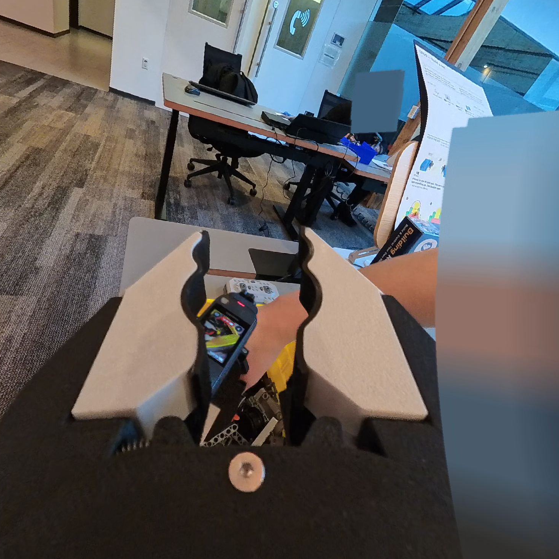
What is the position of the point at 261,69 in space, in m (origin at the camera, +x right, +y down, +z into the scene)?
(-0.266, -2.872, 3.954)

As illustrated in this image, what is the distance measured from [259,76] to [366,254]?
423.9 centimetres

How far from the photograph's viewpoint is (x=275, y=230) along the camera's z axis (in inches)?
94.62

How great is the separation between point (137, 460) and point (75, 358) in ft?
0.112

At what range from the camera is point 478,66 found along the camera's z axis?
441.4 centimetres

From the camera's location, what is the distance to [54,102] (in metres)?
2.726

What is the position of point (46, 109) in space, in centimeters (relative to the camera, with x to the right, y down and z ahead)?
(-216.8, -159.3, 256.1)

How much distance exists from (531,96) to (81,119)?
6.493 m

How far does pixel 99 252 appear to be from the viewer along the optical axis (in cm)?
150.7

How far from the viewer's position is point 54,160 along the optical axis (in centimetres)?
197.4

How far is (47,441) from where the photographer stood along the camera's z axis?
57mm

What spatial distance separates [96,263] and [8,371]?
2.016 feet

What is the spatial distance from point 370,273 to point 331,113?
8.955 feet

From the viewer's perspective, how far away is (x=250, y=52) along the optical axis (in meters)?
3.784

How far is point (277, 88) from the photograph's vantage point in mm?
4188

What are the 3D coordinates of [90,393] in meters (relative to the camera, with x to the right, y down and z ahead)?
(-0.042, 0.024, 0.065)

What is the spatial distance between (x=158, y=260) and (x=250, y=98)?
218.2cm

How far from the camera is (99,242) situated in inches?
61.22
